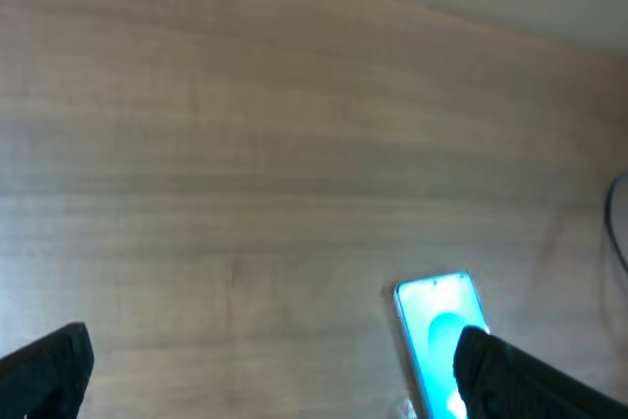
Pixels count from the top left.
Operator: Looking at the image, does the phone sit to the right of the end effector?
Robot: Yes
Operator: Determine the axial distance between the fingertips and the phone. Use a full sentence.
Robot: In the pointing direction, the distance still to close between the jaws and the phone is 14.3 cm.
